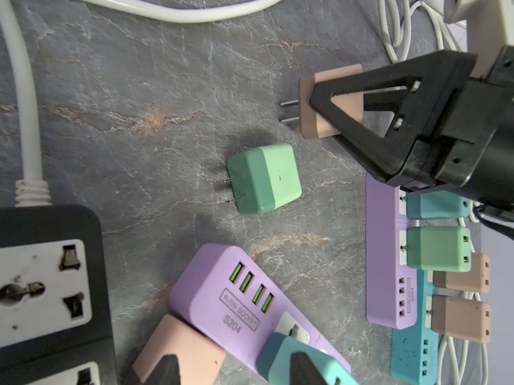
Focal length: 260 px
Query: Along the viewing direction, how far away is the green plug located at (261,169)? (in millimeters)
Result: around 171 millimeters
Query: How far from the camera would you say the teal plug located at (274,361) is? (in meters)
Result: around 0.151 meters
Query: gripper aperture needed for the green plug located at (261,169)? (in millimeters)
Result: around 50 millimeters
